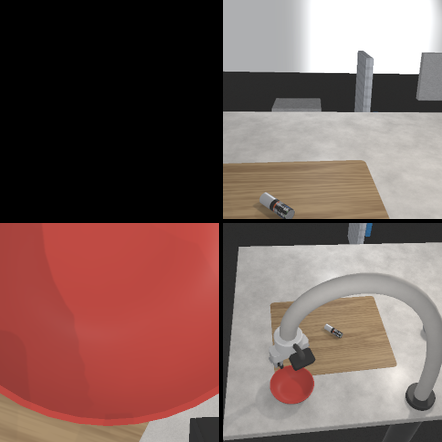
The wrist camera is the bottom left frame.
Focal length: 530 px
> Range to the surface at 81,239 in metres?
0.212 m
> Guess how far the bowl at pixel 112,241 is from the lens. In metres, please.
0.213 m
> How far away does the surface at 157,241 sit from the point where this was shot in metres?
0.214 m
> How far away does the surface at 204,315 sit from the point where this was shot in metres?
0.218 m
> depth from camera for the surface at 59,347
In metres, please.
0.222 m
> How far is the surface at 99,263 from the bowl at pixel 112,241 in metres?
0.010 m
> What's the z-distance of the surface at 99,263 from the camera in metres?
0.216 m
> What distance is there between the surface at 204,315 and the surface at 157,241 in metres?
0.036 m
